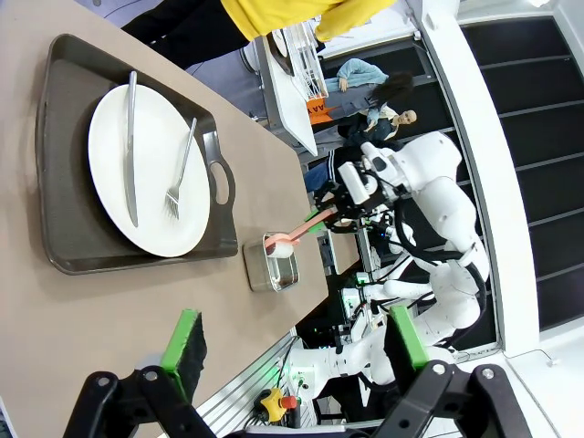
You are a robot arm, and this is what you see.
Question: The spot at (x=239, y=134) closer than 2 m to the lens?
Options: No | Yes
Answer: Yes

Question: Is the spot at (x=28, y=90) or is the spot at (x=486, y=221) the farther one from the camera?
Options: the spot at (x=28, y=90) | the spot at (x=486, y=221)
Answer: the spot at (x=486, y=221)

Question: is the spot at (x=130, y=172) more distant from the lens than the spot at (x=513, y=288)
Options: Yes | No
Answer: No

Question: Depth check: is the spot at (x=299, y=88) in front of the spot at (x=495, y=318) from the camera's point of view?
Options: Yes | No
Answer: Yes

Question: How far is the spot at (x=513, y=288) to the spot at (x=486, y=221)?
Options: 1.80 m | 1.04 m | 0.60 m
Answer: 1.04 m

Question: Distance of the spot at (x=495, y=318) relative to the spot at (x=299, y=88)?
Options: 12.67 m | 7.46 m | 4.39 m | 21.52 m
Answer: 4.39 m

